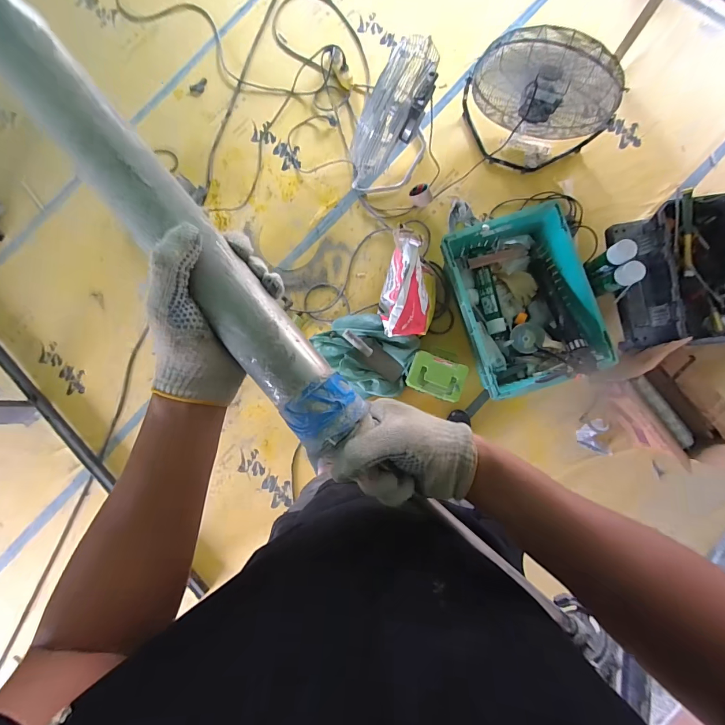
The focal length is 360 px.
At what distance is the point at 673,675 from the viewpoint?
0.258 m

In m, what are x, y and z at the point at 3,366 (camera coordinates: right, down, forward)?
(-1.558, 0.019, 1.570)

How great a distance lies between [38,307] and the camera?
1.568m

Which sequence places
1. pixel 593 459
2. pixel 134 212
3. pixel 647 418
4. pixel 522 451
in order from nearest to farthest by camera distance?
pixel 134 212
pixel 647 418
pixel 593 459
pixel 522 451

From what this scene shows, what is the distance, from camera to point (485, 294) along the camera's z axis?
4.415 feet

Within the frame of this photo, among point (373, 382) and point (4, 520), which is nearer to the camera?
point (373, 382)

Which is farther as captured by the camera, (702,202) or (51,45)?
(702,202)

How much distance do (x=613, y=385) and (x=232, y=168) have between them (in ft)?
5.562

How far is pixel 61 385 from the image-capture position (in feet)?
5.115

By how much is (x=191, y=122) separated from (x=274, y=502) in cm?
163.0

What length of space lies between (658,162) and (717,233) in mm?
400

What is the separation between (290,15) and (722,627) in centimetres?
217.3

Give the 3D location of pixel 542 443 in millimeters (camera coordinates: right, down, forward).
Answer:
(712, 321, 1434)

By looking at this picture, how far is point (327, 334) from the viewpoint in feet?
4.225

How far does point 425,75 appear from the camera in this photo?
1.121 metres

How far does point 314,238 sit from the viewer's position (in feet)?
4.926

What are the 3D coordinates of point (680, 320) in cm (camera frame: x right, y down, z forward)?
(100.7, -13.4, 114.7)

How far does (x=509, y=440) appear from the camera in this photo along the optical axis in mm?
1525

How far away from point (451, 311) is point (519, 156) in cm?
67.5

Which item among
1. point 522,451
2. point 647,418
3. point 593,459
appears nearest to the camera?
point 647,418

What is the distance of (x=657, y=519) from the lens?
1.273m

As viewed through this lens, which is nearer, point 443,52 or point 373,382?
point 373,382

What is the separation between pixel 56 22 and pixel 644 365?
2.661 meters
